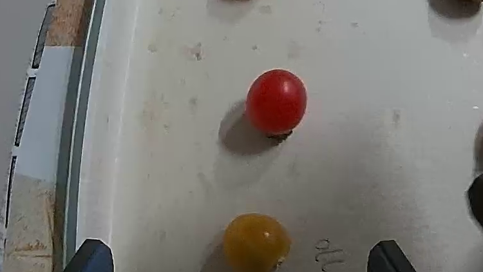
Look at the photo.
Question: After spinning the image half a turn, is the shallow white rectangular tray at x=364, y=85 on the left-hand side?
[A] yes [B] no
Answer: [A]

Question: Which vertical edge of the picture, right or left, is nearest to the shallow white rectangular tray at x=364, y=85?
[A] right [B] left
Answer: [A]

